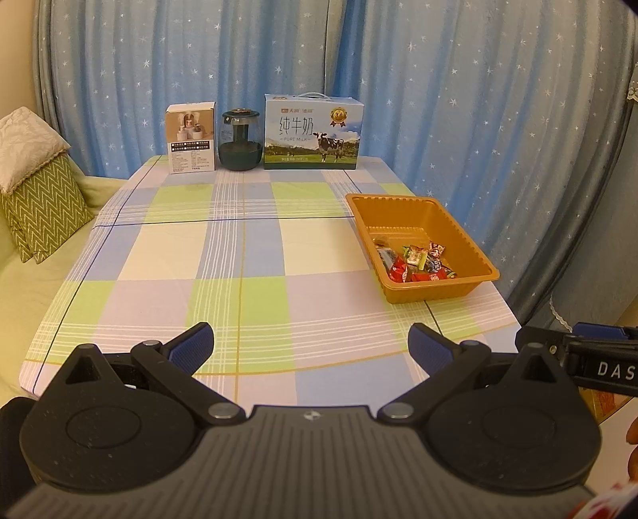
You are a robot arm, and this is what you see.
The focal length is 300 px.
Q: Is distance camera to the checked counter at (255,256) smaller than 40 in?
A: Yes
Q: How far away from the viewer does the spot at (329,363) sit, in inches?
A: 14.3 in.
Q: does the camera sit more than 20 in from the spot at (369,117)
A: Yes
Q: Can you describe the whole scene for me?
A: A table covered in a plaid cloth of green, lilac and cream stands in front of blue curtains dotted with small stars. Two boxes and a dark glass pot sit at the far end, and an orange-brown tray with a few wrapped snacks is on the right. A pale sofa with cushions is on the left, and the black gripper with its blue-tipped fingers fills the foreground.
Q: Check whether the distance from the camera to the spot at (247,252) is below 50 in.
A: Yes
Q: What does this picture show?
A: A black gripper faces a table with a pastel checked cloth, holding a tray of wrapped snacks, two boxes and a dark glass pot.
